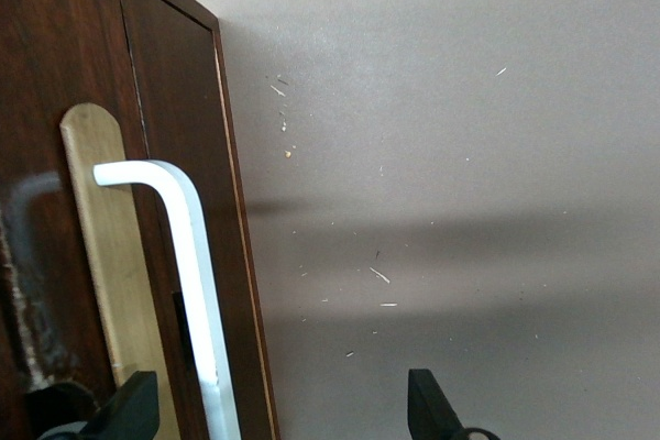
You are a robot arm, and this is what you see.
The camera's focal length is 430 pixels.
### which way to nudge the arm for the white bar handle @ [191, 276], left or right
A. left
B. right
A. left

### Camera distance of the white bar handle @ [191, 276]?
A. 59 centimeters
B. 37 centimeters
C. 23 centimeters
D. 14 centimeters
D. 14 centimeters

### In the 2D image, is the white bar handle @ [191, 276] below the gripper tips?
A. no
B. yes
A. no

